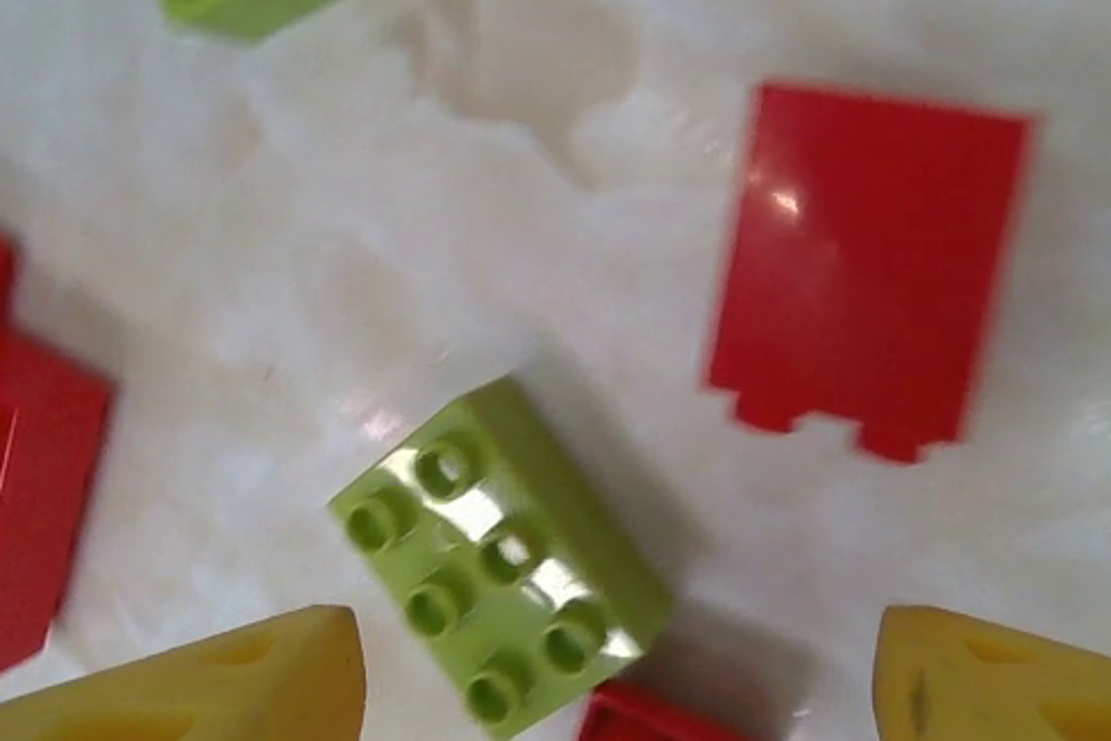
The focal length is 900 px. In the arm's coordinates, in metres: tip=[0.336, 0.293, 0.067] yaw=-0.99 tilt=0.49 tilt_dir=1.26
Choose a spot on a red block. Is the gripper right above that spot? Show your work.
Red block: at (878, 201)
Spot straight below the gripper: (723, 506)
Error right in the image ~ 0.024 m
Error up in the image ~ 0.048 m
Image right, in the arm's axes = (cos(yaw), sin(yaw)) = (cos(-0.99), sin(-0.99)) = (0.549, -0.836)
Image up, in the arm's axes = (-sin(yaw), cos(yaw)) = (0.836, 0.549)
Move = error right * image right + error up * image up = 0.024 * (0.549, -0.836) + 0.048 * (0.836, 0.549) = (0.053, 0.006) m
Target = tip + move = (0.336, 0.293) + (0.053, 0.006) = (0.389, 0.299) m
Distance to move = sqrt(0.053**2 + 0.006**2) = 0.053 m
Lined up (within 0.02 m)? 0.053 >= 0.02, so no
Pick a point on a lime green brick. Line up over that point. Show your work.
Lime green brick: at (480, 521)
Spot straight below the gripper: (723, 506)
Error right in the image ~ -0.033 m
Error up in the image ~ 0.000 m
Image right, in the arm's axes = (cos(yaw), sin(yaw)) = (cos(-0.99), sin(-0.99)) = (0.549, -0.836)
Image up, in the arm's axes = (-sin(yaw), cos(yaw)) = (0.836, 0.549)
Move = error right * image right + error up * image up = -0.033 * (0.549, -0.836) + 0.000 * (0.836, 0.549) = (-0.018, 0.028) m
Target = tip + move = (0.336, 0.293) + (-0.018, 0.028) = (0.318, 0.321) m
Distance to move = sqrt((-0.018)**2 + 0.028**2) = 0.033 m
Lined up before moving (within 0.02 m)? 0.033 >= 0.02, so no
